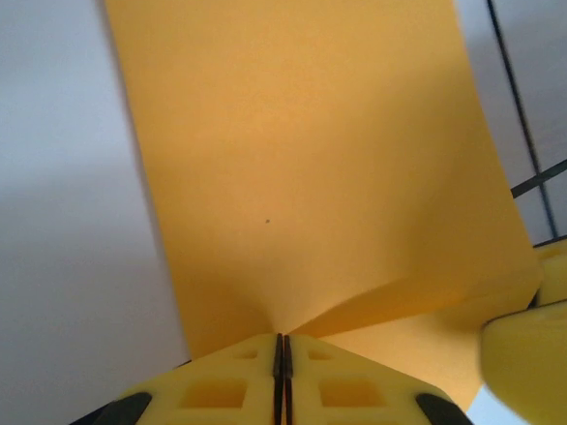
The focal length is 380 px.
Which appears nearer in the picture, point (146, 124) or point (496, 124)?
point (146, 124)

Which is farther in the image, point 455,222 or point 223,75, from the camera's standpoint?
point 455,222

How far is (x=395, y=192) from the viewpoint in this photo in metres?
0.12

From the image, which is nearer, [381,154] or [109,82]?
[109,82]

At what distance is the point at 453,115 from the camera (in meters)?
0.13

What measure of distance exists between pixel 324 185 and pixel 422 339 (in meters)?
0.06

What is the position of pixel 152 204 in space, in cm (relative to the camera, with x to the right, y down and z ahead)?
(-3.1, -0.2, 9.1)

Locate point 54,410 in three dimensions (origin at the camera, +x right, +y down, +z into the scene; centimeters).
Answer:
(-5.0, 4.3, 8.2)

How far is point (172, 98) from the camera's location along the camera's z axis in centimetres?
9.2

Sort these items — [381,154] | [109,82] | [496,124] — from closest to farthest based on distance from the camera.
[109,82] → [381,154] → [496,124]

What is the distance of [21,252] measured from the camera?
80mm

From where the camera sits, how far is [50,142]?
0.08 metres

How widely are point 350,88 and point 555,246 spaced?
3.20 inches

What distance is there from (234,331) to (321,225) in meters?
0.04

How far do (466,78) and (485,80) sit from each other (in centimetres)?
1.0

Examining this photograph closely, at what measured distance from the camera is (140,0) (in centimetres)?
9.0

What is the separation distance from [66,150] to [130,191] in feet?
0.05

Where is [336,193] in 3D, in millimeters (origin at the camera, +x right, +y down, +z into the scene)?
(15, -6, 110)

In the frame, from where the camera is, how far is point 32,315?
81mm

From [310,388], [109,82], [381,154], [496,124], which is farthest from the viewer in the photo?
[496,124]

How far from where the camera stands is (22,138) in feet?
0.26

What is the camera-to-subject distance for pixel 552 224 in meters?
0.15

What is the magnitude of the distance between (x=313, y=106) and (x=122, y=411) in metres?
0.08
